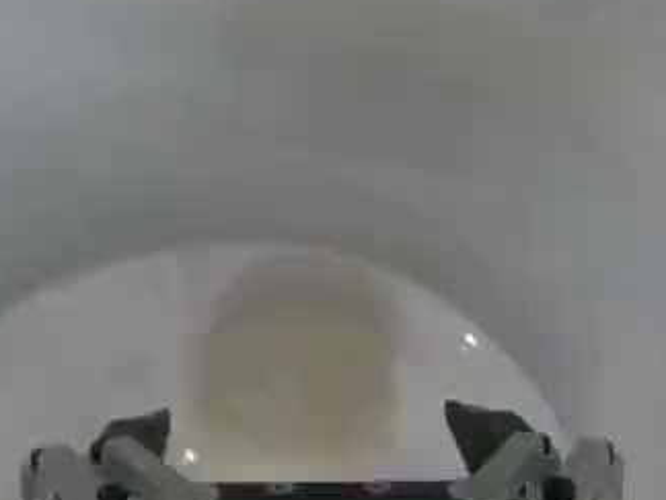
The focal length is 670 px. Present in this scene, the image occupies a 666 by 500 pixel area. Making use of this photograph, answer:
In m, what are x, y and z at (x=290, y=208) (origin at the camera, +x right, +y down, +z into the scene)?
(-0.017, -0.016, 0.263)

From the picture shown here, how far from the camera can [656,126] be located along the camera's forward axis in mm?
330

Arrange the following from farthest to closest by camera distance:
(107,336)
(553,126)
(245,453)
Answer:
(553,126)
(245,453)
(107,336)

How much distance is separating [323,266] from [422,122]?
0.082 metres

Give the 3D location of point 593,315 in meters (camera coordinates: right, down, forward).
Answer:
(0.118, 0.030, 0.316)

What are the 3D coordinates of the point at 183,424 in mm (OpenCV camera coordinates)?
(-55, 64, 240)

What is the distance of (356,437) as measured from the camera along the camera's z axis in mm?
264

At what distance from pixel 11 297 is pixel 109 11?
109 mm

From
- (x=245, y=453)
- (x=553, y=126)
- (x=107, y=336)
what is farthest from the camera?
(x=553, y=126)

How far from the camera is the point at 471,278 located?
11.53 inches

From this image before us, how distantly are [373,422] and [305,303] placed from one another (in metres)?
0.058

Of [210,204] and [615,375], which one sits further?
[615,375]

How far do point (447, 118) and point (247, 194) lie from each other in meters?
0.093

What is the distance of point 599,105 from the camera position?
0.318 meters

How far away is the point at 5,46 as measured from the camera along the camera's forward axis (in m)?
0.226

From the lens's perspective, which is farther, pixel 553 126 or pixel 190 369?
pixel 553 126

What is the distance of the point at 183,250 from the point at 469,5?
0.165 meters

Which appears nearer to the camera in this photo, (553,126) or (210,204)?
(210,204)

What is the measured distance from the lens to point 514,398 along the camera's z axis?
27.4cm

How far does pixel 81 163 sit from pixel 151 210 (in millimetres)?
30

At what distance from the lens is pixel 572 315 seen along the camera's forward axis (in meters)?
0.312

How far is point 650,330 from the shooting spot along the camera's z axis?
328mm

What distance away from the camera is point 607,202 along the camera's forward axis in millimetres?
319
